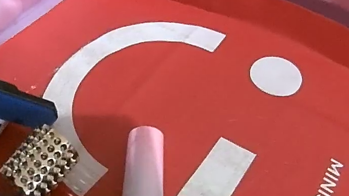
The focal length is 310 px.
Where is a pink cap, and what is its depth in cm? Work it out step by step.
Pixel: (144, 170)
Edge pixels: (124, 168), (163, 168)
Apparent size = 163 - 124 = 39 px
Actual size: about 1.6 cm
Depth = focal length * actual size / apparent size = 310 * 1.6 / 39 = 12.7 cm
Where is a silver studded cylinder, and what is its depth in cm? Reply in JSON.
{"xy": [41, 169], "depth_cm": 12.7}
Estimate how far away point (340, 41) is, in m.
0.157
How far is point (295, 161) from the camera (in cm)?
13.9
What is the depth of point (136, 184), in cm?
12.5
